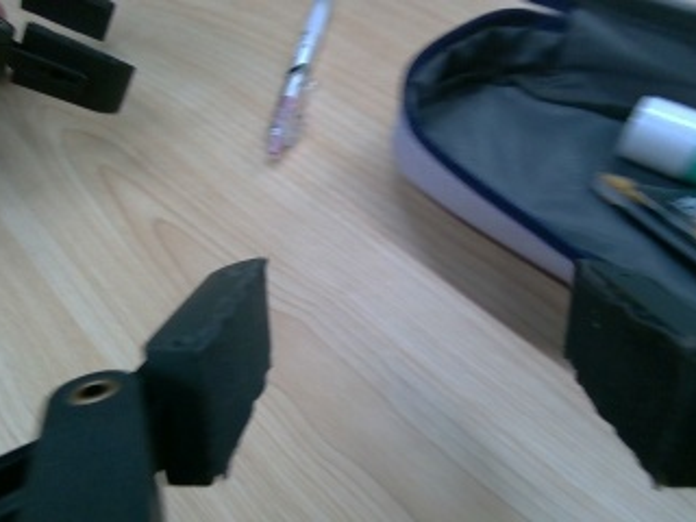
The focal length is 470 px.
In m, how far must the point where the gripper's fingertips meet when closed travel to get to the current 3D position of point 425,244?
0.077

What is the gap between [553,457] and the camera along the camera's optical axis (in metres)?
0.137

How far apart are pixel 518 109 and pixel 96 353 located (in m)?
0.200

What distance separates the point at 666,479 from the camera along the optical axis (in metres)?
0.069

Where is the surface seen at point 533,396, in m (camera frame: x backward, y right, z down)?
(-0.147, 0.060, 0.044)

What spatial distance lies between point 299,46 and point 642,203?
20.0cm

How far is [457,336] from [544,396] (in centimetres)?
3.4

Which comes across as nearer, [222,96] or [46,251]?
[46,251]

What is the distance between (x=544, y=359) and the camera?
154 mm

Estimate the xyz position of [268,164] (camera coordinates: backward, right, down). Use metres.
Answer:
(-0.220, -0.036, -0.044)

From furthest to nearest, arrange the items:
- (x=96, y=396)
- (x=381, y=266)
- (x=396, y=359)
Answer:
1. (x=381, y=266)
2. (x=396, y=359)
3. (x=96, y=396)

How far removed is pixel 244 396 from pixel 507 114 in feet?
0.591

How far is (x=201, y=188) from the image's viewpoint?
214 millimetres

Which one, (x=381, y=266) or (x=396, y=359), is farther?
(x=381, y=266)

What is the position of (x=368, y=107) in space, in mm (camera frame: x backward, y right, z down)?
(-237, 11, -77)

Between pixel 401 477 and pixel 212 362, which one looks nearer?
pixel 212 362

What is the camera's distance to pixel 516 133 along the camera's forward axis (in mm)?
202

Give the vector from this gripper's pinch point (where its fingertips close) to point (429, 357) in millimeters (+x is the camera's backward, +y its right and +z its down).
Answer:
(-47, 11, 24)

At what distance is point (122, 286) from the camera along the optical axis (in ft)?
0.616

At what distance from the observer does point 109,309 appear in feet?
0.598

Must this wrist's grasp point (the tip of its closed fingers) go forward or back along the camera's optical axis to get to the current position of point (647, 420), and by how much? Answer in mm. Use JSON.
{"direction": "back", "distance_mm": 40}

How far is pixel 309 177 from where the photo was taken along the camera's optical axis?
21.2cm

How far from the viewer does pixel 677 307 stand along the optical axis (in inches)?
2.89

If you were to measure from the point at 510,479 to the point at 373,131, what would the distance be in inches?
6.28

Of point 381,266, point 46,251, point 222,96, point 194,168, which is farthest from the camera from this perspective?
point 222,96

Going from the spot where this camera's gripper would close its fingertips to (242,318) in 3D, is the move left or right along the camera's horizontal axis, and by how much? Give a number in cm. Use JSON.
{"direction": "left", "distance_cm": 3.5}

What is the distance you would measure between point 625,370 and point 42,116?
28.8cm
